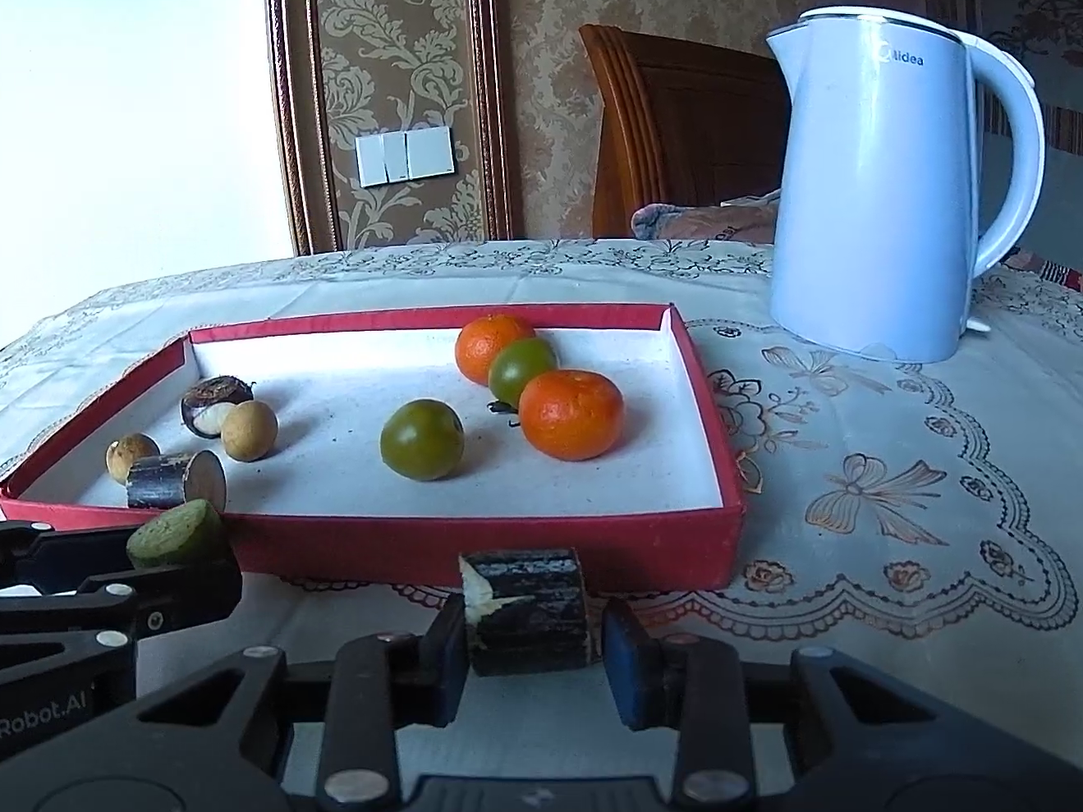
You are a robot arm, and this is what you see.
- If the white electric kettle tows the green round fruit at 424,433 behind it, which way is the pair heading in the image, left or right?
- right
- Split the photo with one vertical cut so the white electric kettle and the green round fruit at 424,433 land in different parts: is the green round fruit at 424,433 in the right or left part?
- left
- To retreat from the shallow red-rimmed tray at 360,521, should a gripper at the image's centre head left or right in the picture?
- right
